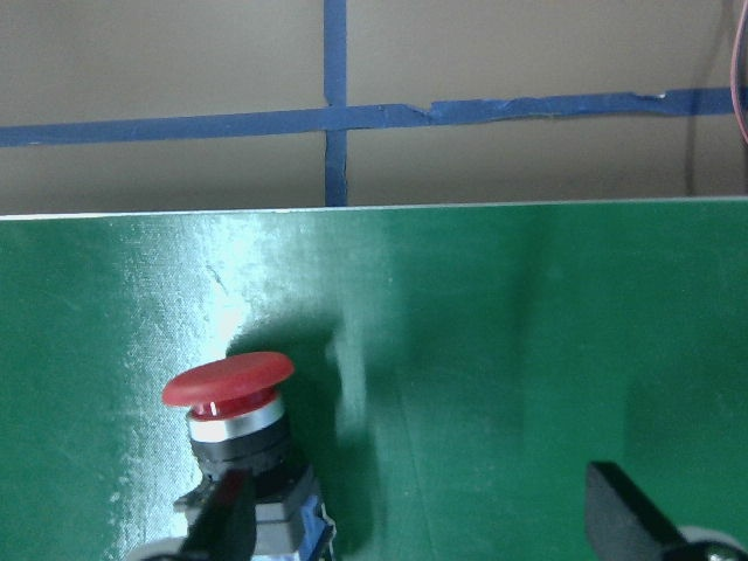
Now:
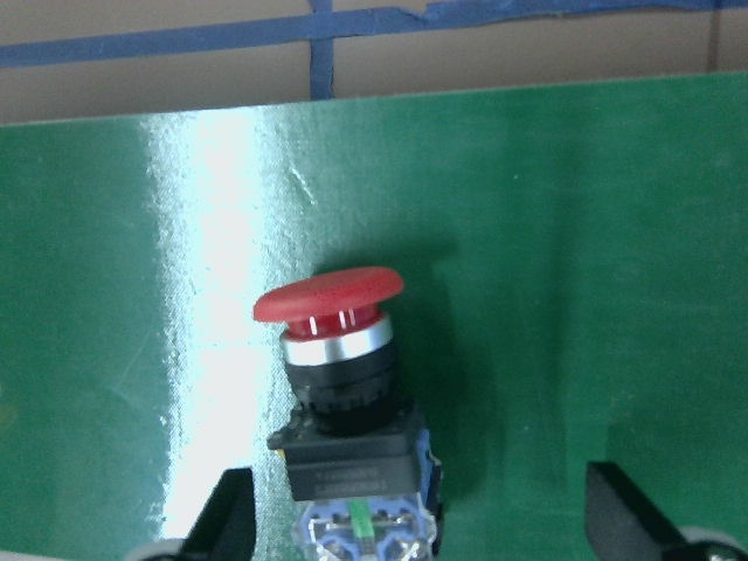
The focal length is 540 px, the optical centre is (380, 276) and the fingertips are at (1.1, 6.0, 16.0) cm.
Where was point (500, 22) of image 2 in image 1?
[498, 121]
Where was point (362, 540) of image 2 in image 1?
out of view
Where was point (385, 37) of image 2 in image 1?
[393, 131]
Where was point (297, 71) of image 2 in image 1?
[313, 158]
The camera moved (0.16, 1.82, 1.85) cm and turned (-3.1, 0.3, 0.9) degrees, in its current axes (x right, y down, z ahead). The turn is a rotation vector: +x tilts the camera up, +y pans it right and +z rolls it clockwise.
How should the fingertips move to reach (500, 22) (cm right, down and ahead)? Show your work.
In image 1: (498, 121)
Lens distortion: small
Without the rotation = (498, 121) rotated by (3.1, -0.3, -0.9) degrees = (494, 87)
Shift in y = 87 − 22 = 65 px
Pixels from centre = 87 − 276 = -189 px
Depth = (focal length × move down − pixels from centre × move ahead) ÷ shift = (540 × 1.82 − (-189) × 1.85) ÷ 65 = (982.8 − (-349.65)) ÷ 65 = 1332.45 ÷ 65 = 20.5 cm
Right of the camera = (x − centre x) × depth ÷ focal length = (500 − 380) × 20.5 ÷ 540 = 4.6 cm
Down from the camera = (y − centre y) × depth ÷ focal length = (22 − 276) × 20.5 ÷ 540 = -9.6 cm
Offset = (right, down, depth) − fingertips = (4.6, -9.6, 20.5) − (1.1, 6.0, 16.0) = (3.5, -15.6, 4.5) cm
Between the fingers? no
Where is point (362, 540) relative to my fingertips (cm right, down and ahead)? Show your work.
In image 1: out of view, so can't triangulate
Depth ≈ 14.1 cm
Right of the camera = (x − centre x) × depth ÷ focal length = (362 − 380) × 14.1 ÷ 540 = -0.5 cm
Down from the camera = (y − centre y) × depth ÷ focal length = (540 − 276) × 14.1 ÷ 540 = 6.9 cm
Offset = (right, down, depth) − fingertips = (-0.5, 6.9, 14.1) − (1.1, 6.0, 16.0) = (-1.6, 0.9, -1.9) cm
Between the fingers? yes
